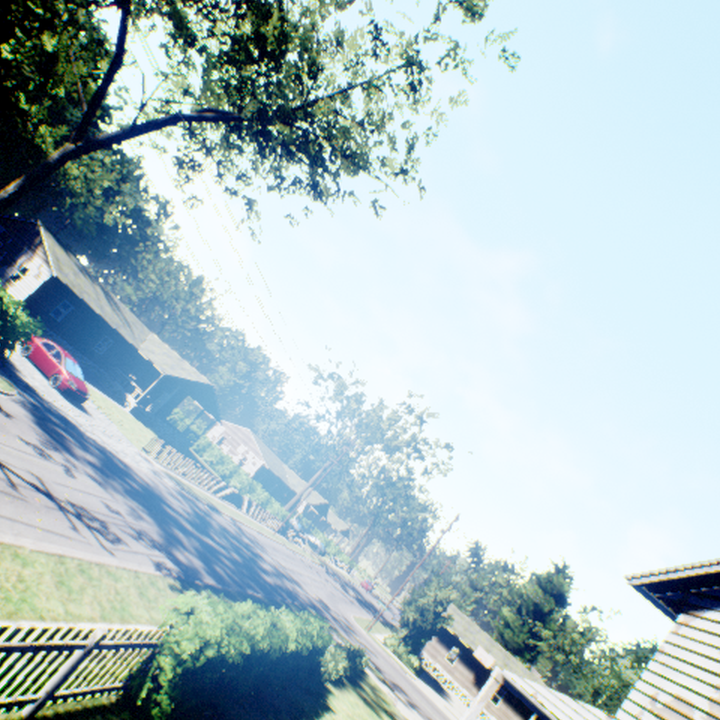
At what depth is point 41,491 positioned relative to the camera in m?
11.5

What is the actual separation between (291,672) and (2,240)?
134 ft

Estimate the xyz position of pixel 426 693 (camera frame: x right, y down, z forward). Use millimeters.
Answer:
(4600, 23421, 31872)

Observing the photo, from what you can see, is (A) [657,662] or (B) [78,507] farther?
(B) [78,507]

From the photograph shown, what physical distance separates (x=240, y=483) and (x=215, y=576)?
3728 cm

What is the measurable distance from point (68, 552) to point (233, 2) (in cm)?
1935

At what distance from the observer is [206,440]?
5512 cm

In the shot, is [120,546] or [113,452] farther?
[113,452]

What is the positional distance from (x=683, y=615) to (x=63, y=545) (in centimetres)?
1333

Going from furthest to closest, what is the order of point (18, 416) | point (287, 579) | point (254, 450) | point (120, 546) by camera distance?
point (254, 450), point (287, 579), point (18, 416), point (120, 546)

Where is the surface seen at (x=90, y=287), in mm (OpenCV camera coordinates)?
(-22334, -5840, 38876)

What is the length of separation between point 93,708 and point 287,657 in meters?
5.56

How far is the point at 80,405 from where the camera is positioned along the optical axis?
25297mm

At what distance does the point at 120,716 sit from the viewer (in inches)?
258

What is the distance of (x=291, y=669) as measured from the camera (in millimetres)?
11563

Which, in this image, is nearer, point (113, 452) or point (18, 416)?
point (18, 416)

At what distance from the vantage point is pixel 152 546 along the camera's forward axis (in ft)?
47.2

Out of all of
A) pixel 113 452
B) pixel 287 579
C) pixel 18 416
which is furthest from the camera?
pixel 287 579

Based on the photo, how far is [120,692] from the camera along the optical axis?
6.97 m

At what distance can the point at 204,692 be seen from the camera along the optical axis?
24.3 feet

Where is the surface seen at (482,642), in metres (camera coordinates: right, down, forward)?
(12.50, 29.38, 47.99)

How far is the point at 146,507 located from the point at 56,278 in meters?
24.7

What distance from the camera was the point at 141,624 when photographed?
30.5 feet
